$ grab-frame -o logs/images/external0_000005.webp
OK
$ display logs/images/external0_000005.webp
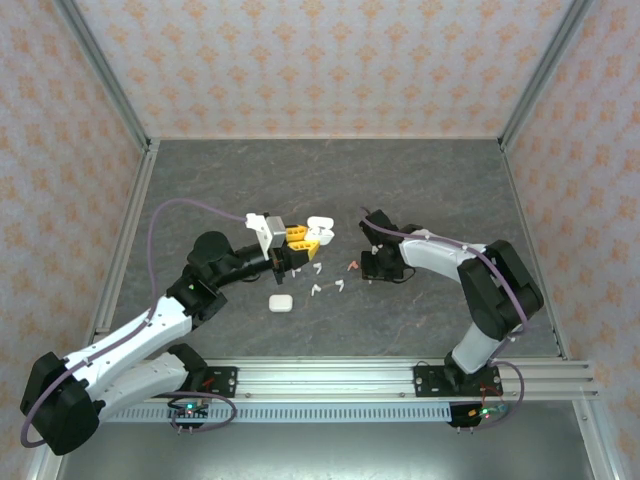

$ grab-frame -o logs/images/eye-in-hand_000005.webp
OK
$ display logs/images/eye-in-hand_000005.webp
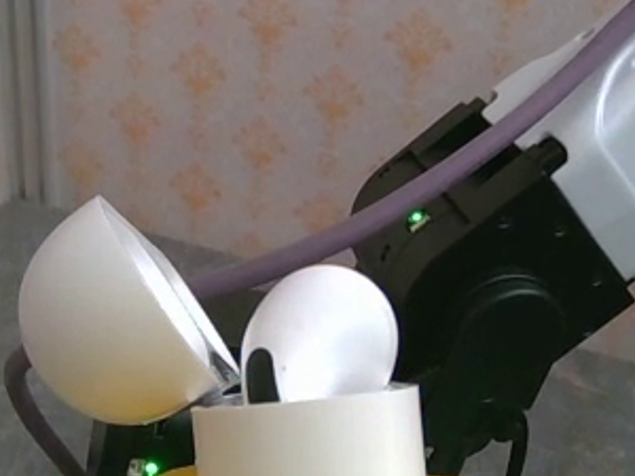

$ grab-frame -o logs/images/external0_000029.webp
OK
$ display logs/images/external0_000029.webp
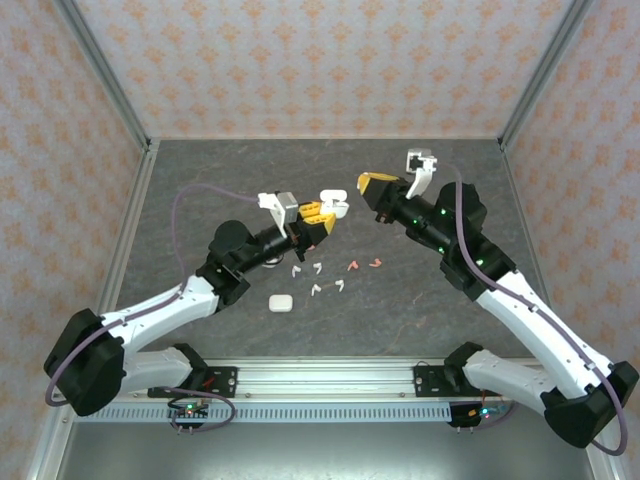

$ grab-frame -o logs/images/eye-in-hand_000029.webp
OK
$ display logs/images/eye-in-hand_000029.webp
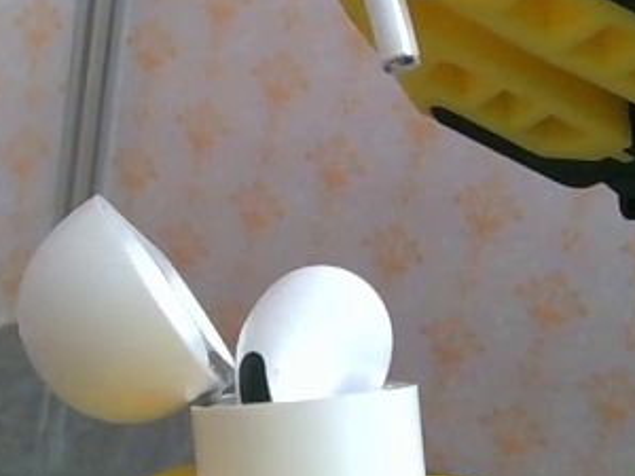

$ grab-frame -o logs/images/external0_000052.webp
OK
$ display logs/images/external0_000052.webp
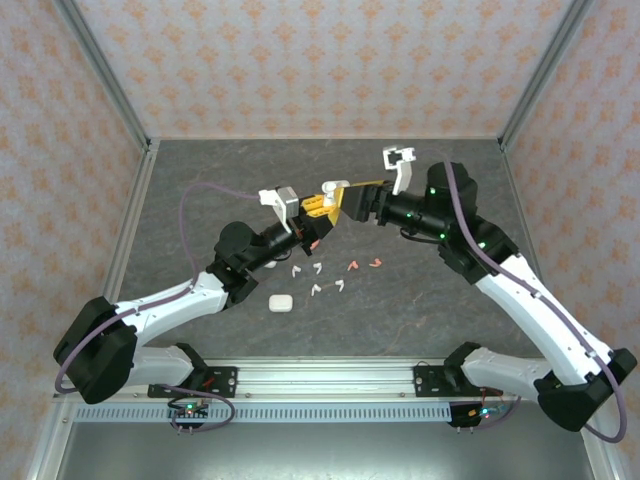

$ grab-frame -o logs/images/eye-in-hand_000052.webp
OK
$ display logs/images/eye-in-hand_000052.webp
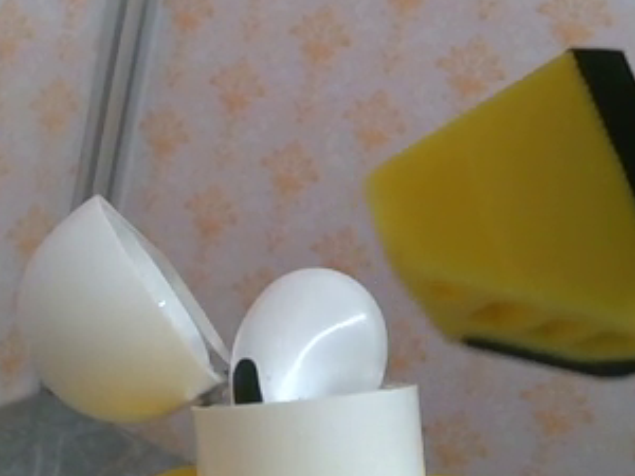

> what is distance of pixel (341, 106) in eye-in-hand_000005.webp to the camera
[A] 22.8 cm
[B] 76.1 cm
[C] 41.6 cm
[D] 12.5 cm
B
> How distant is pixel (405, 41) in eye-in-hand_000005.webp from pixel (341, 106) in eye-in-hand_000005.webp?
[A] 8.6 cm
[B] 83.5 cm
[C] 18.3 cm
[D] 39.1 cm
A
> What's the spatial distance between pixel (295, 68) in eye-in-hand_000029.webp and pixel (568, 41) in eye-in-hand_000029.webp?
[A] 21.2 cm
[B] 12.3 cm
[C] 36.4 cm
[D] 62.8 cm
D
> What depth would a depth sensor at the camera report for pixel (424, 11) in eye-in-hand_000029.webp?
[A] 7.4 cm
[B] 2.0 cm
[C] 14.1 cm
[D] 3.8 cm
C
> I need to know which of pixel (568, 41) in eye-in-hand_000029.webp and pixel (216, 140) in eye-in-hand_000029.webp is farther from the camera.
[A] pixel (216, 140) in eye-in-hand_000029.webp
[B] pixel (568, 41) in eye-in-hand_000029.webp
A
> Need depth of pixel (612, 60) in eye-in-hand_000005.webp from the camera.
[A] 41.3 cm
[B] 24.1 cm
B
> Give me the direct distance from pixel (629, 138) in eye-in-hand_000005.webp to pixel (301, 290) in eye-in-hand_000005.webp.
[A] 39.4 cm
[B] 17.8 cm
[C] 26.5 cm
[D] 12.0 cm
B
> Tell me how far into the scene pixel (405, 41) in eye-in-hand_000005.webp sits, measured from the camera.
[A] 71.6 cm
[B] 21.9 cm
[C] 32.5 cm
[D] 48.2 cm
A
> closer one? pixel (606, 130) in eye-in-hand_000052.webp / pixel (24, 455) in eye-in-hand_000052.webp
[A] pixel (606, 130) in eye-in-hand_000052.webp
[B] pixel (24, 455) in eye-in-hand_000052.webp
A
